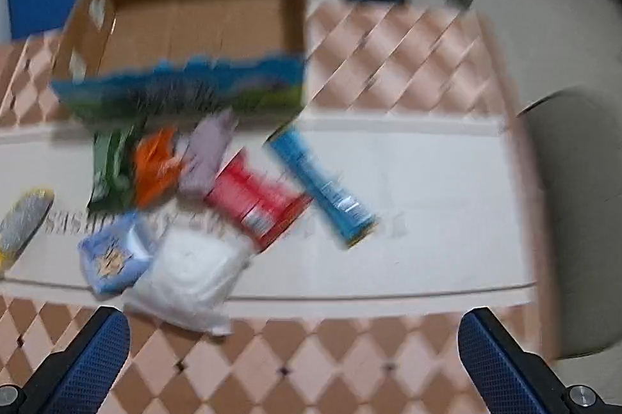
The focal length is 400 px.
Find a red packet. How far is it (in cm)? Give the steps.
Pixel: (262, 205)
Endpoints: (224, 167), (288, 227)
Apparent span = √((288 − 224)² + (227 − 167)²) = 88 px
Physical span ≈ 11.5 cm
Depth = focal length × physical span ÷ apparent span = 400 × 11.5 ÷ 88 = 52.3 cm
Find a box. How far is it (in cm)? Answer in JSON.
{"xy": [191, 29], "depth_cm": 62.1}
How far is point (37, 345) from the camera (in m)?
0.45
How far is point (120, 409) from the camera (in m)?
0.42
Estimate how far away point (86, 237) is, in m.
0.50
